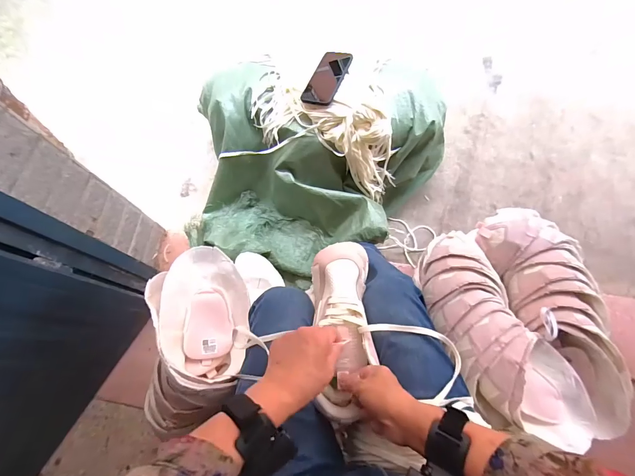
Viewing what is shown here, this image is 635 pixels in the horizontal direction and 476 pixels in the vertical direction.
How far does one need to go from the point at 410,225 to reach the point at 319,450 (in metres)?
0.733

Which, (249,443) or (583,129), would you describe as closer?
(249,443)

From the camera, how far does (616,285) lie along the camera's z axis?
960mm

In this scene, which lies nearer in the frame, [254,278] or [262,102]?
[254,278]

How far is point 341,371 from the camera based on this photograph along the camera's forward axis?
440mm

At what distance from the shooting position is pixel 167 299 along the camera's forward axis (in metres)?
0.523

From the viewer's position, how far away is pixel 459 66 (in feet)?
4.286

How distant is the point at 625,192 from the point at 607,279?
12.60 inches

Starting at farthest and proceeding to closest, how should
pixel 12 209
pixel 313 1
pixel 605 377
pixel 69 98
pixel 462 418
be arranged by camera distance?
pixel 313 1 > pixel 69 98 > pixel 605 377 > pixel 12 209 > pixel 462 418

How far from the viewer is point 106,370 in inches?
32.96

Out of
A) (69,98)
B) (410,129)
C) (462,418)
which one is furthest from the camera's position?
(69,98)

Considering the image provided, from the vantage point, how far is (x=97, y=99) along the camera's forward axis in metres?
1.592

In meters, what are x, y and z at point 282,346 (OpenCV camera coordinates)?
(-0.041, 0.126, 0.371)

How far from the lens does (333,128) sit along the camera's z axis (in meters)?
0.783

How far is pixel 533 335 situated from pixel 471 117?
902mm

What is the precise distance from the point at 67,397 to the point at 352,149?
0.898 metres

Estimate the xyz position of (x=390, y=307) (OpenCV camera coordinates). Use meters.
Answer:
(0.110, 0.105, 0.479)

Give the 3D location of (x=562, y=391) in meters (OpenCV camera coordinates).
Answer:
(0.486, 0.304, 0.631)

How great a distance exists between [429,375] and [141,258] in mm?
822

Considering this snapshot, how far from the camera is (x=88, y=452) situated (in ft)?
2.609

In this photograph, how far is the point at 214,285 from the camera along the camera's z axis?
0.577 m

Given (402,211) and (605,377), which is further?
(402,211)

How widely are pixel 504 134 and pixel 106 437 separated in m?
1.552
